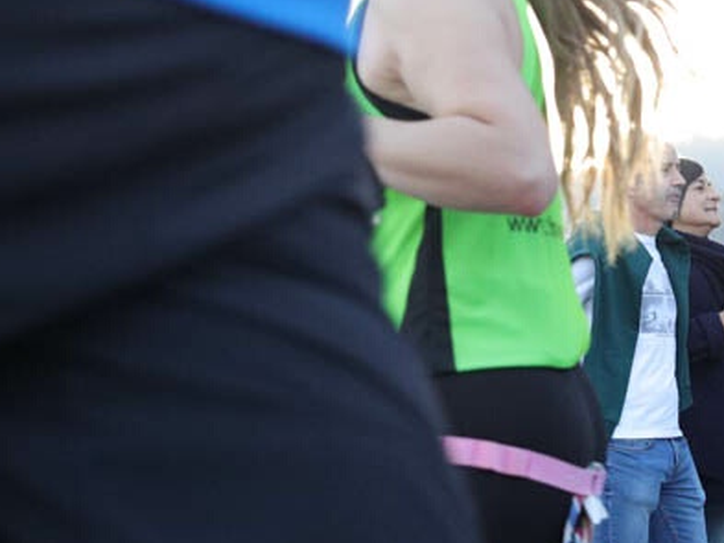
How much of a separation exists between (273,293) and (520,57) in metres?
1.76

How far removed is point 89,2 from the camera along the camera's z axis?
3.29ft

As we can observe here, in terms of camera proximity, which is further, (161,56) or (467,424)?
(467,424)

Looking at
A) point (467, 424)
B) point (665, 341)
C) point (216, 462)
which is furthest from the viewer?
point (665, 341)

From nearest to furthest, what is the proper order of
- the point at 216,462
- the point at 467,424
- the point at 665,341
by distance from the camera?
the point at 216,462 → the point at 467,424 → the point at 665,341

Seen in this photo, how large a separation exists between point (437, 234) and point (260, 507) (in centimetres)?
185

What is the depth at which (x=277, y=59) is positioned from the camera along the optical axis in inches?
41.8

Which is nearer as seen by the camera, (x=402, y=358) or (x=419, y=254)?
(x=402, y=358)

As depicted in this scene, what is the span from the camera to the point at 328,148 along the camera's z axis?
42.4 inches

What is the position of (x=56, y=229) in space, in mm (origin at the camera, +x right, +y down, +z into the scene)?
(-141, -19, 996)

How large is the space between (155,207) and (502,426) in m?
1.75

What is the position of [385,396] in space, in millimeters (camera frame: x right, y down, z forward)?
(11, 60, 1011)

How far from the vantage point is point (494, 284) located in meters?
2.79

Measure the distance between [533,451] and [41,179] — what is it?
1.77 meters

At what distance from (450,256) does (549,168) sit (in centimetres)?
21

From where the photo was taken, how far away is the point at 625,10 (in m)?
2.96

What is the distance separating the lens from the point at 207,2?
1.03 meters

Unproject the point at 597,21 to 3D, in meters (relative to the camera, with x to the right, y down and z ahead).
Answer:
(0.33, -0.35, 2.94)

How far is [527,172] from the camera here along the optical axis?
104 inches

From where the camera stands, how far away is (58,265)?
99 cm

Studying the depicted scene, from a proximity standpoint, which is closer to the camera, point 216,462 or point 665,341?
point 216,462

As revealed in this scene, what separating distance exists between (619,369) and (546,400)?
4.27 m

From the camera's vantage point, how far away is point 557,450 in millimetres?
2731
